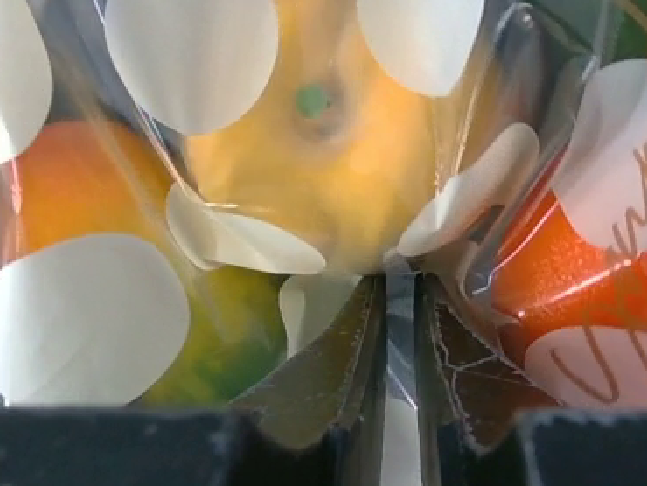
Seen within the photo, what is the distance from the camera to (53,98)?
14.4cm

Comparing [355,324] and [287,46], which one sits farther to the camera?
[287,46]

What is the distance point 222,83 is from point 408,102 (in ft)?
0.123

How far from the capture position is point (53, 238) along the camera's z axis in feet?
0.463

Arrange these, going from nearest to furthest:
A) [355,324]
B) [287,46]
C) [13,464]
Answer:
[13,464] → [355,324] → [287,46]

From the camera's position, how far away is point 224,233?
140 mm

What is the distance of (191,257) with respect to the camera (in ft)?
0.466

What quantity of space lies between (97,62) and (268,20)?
37 millimetres

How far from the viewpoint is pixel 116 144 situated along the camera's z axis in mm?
146

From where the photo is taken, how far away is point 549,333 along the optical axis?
12.3cm

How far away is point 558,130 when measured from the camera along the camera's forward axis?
122mm

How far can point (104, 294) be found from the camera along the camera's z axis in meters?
0.139

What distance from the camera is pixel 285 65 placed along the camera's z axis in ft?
0.442

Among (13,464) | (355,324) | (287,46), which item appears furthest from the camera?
(287,46)

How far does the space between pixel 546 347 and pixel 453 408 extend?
5.2 cm

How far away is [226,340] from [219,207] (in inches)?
1.05

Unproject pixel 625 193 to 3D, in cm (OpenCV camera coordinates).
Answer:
(5.5, -0.9, 11.9)

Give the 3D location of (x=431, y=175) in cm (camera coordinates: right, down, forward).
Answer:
(2.1, -1.3, 12.8)

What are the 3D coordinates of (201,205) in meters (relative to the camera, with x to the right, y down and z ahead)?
(-0.024, -0.008, 0.142)

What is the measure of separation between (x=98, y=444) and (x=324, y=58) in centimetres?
10.8

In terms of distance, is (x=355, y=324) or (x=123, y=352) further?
(x=123, y=352)

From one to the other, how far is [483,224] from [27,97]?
9.4 cm

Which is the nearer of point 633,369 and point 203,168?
point 633,369
